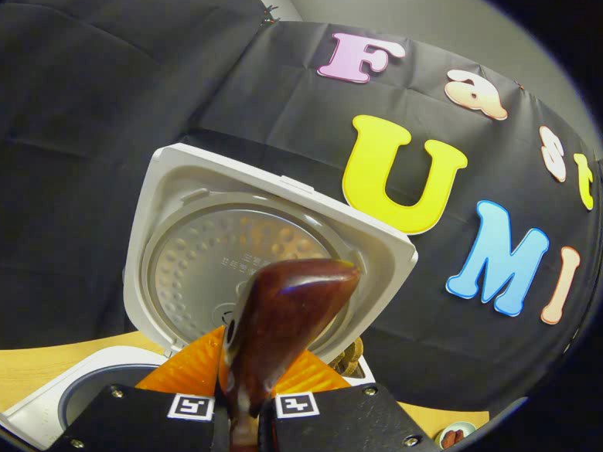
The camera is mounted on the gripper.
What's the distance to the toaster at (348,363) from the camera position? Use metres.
It's about 0.309 m away.

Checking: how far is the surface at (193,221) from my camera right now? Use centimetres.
I'd estimate 15.9 cm.

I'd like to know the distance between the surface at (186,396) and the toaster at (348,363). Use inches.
Roughly 12.6 in.

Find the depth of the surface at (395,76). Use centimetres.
About 62.9 cm from the camera.

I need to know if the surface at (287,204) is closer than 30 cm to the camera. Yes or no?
Yes.

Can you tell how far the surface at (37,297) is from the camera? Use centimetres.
I'd estimate 47.8 cm.

